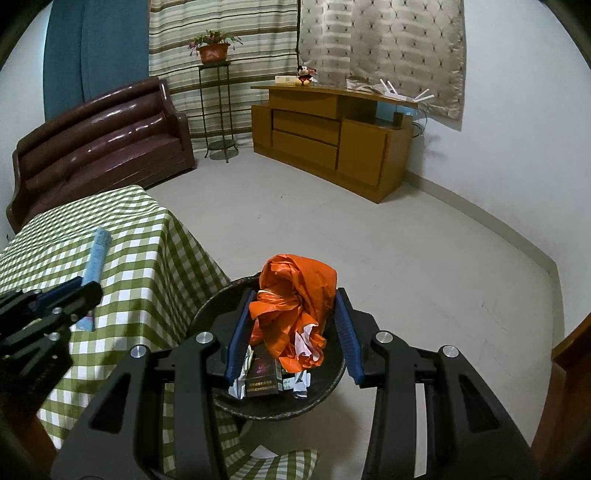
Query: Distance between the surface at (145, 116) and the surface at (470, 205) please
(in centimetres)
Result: 276.2
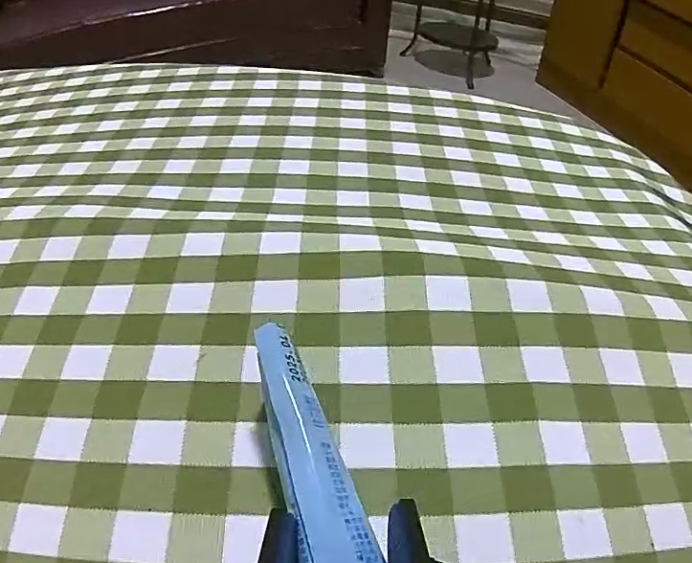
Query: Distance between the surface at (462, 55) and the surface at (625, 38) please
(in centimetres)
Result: 56.6
